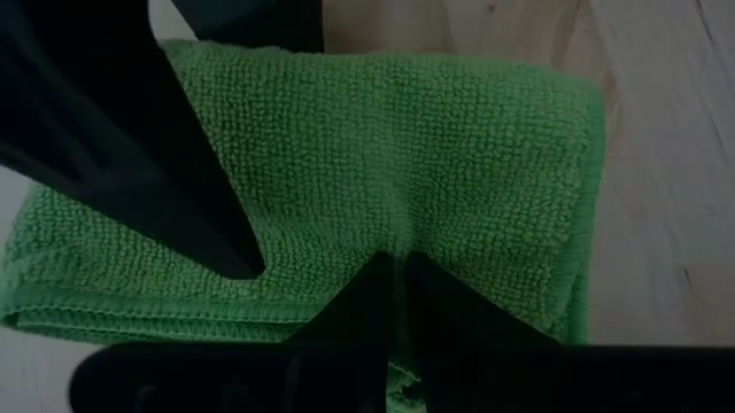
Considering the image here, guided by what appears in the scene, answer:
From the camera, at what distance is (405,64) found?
102mm

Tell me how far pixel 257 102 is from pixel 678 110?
0.402 feet

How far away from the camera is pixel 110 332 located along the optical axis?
10.6 cm

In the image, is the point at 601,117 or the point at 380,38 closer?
the point at 601,117

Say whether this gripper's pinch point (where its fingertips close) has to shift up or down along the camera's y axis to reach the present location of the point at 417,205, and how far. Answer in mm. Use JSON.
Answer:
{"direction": "up", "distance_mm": 20}

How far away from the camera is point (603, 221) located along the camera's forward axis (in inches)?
4.24

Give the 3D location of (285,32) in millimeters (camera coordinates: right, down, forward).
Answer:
(-25, -52, 107)

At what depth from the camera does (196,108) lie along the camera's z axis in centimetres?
10.0

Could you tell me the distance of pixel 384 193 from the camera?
10.5 cm

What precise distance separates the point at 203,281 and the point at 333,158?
5.2 centimetres

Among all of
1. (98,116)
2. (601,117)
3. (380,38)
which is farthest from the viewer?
(380,38)

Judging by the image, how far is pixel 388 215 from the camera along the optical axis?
0.105m

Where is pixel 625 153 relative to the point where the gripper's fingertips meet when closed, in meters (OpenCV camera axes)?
(0.066, -0.036, 0.000)

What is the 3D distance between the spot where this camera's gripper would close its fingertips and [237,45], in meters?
0.085

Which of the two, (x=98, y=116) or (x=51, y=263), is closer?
(x=98, y=116)

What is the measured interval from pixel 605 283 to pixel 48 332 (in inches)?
6.37

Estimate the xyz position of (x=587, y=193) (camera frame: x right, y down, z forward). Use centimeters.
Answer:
(5.8, -0.5, 9.9)

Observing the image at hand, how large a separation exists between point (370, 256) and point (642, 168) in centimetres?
8.4

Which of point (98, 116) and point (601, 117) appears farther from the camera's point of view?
point (601, 117)

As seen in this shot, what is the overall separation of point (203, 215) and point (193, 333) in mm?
48

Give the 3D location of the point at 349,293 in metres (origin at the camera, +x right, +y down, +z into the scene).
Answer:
(-0.004, 0.017, 0.078)

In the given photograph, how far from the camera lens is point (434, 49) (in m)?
0.125

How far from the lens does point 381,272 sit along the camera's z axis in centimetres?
9.0

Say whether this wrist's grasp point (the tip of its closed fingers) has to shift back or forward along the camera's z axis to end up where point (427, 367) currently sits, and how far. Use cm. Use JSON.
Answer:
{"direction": "back", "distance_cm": 2.8}

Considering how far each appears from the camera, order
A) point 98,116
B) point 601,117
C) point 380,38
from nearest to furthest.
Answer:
point 98,116 < point 601,117 < point 380,38

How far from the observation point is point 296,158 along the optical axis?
0.103 meters
